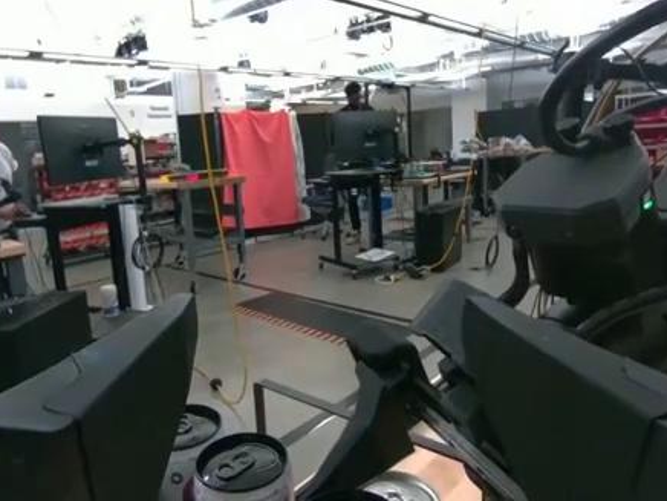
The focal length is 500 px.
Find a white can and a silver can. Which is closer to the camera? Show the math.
White can: at (109, 291), depth: about 352.7 cm
Silver can: at (242, 463), depth: about 28.5 cm
Compare the depths: 28.5 < 352.7
Closer to the camera: silver can
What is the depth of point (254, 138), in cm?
542.6
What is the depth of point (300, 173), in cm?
572.2
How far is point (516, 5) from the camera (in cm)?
486.6
